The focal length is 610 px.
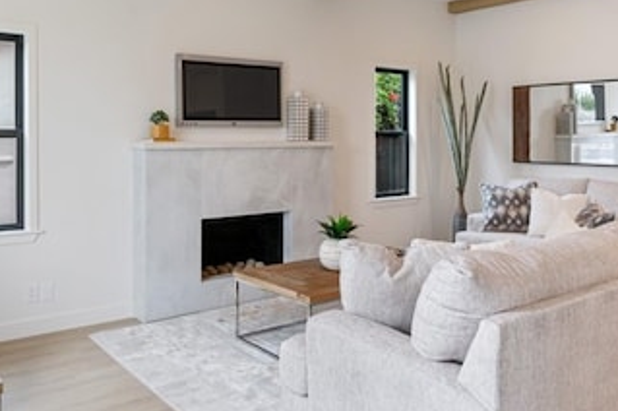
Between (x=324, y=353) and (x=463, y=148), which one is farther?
(x=463, y=148)

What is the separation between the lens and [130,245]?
445 centimetres

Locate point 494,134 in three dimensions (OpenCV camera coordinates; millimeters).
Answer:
(1926, -767, 6585)

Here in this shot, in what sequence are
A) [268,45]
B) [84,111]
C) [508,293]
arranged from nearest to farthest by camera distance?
[508,293]
[84,111]
[268,45]

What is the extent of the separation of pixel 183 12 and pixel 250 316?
2378mm

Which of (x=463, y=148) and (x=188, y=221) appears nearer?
(x=188, y=221)

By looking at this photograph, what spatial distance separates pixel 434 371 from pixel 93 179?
293 cm

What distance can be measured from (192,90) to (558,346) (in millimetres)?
3322

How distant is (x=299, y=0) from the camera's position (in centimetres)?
531

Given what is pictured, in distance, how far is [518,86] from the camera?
628 centimetres

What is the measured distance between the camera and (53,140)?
156 inches

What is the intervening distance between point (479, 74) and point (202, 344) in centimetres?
431

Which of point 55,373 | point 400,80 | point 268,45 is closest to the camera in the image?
point 55,373

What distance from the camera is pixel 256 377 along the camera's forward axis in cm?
348

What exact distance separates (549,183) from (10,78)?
462 cm

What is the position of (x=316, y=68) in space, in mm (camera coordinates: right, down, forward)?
(59, -1263, 5519)

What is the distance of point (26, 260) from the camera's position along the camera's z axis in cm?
395

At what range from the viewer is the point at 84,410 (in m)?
3.03

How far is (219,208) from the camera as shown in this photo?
4710 millimetres

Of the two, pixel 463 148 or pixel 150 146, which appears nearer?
pixel 150 146

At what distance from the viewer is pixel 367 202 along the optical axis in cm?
609

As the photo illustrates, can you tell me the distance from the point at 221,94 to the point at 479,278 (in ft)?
10.6

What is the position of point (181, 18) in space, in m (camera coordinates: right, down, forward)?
(-1.00, -1.46, 4.54)
